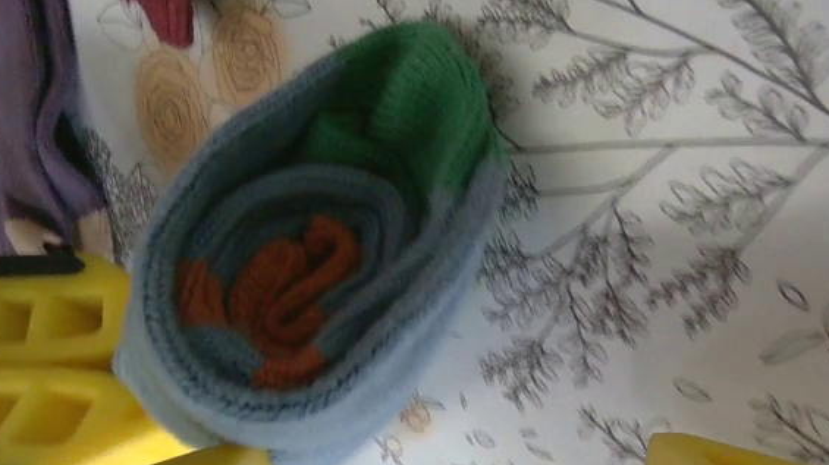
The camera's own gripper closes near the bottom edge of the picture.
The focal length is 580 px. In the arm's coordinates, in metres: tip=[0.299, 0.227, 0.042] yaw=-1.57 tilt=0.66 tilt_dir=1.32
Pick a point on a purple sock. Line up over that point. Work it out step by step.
Purple sock: at (38, 200)
Where the gripper would land: (545, 386)
Offset right in the picture: about -0.204 m
Offset up in the picture: about 0.019 m
Picture right, in the arm's axes = (cos(yaw), sin(yaw)) = (cos(-1.57), sin(-1.57)) = (0.001, -1.000)
Picture up, in the arm's axes = (-sin(yaw), cos(yaw)) = (1.000, 0.001)
Move = offset right * picture right + offset up * picture up = -0.204 * (0.001, -1.000) + 0.019 * (1.000, 0.001) = (0.019, 0.204) m
New position = tip + move = (0.299, 0.227) + (0.019, 0.204) = (0.318, 0.431) m
Distance to move = sqrt(0.019^2 + 0.204^2) = 0.205 m
Lined up to begin with (within 0.02 m)? 0.205 >= 0.02, so no
